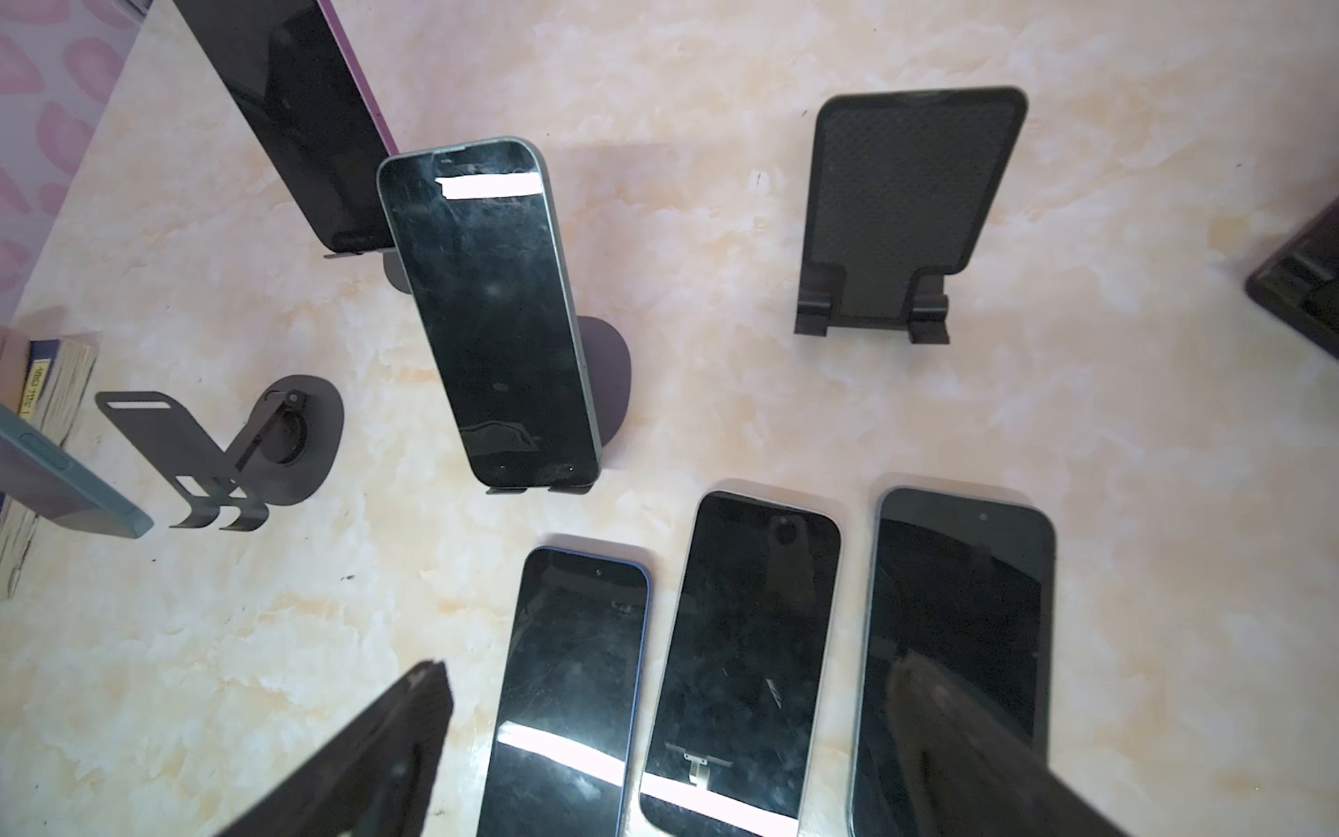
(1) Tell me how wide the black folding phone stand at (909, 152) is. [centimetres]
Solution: 6.7 centimetres
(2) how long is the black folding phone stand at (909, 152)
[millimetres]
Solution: 98 millimetres
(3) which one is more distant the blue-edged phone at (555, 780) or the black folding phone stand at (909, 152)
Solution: the blue-edged phone
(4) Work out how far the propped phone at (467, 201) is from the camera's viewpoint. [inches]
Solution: 7.3 inches
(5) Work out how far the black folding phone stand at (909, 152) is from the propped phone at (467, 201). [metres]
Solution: 0.168 metres
